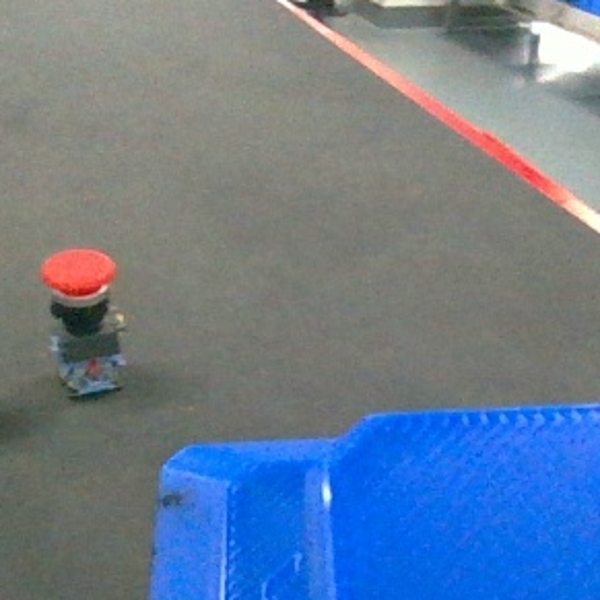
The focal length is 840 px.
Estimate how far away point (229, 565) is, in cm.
6.9
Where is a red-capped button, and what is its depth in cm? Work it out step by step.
Position in the image: (79, 273)
Endpoints: (42, 273), (116, 273)
Apparent size = 116 - 42 = 74 px
Actual size ~ 3.8 cm
Distance from the camera = focal length * actual size / apparent size = 840 * 3.8 / 74 = 43.1 cm
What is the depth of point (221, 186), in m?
0.740
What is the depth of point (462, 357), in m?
0.546
